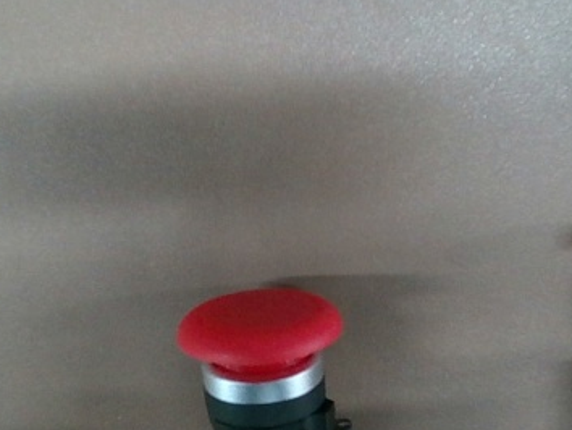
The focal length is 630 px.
Query: Compute the depth of pixel (550,181) in camera coordinates.
Result: From where the picture was taken, pixel (550,181) is about 15.4 cm away.
Query: I'm wondering how far pixel (550,181) is from pixel (112,299).
Result: The straight-line distance between pixel (112,299) and pixel (550,181) is 12.0 cm.
Query: Could you figure out which of pixel (76,356) and pixel (504,157) is farther away?
Result: As for pixel (76,356) and pixel (504,157), the farther away is pixel (76,356).
Query: Is pixel (472,337) nearer than 40 cm to the camera or not?
Result: Yes
Query: how far is it pixel (504,157) to pixel (309,228)
Result: The distance from pixel (504,157) to pixel (309,228) is 5.2 cm.
Query: What distance is pixel (112,299) from the camera at?
Result: The image puts pixel (112,299) at a depth of 17.3 cm.
Query: How far is pixel (309,228) from me, looking through this camera?
Result: The range from the camera to pixel (309,228) is 16.3 cm.
Query: Along the viewing direction, how far away is pixel (128,333)?
Result: The z-distance from the camera to pixel (128,333) is 17.5 cm.
